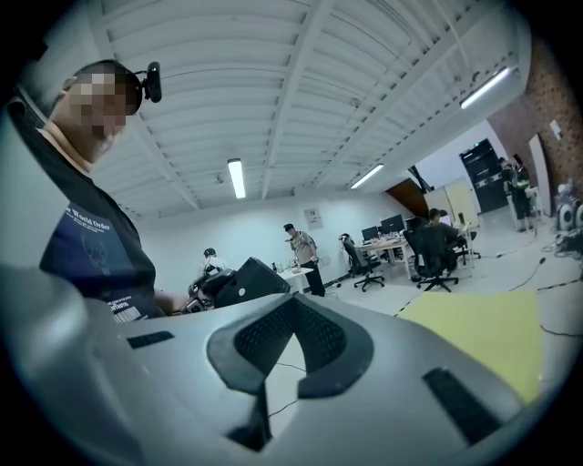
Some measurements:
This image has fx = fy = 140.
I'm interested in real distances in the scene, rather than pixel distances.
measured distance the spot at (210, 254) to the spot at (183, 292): 178 centimeters
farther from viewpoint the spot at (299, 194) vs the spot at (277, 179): the spot at (299, 194)
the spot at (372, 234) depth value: 373 centimeters
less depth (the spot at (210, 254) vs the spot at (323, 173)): the spot at (210, 254)
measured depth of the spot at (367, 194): 482 centimeters
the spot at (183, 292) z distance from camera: 259 centimeters
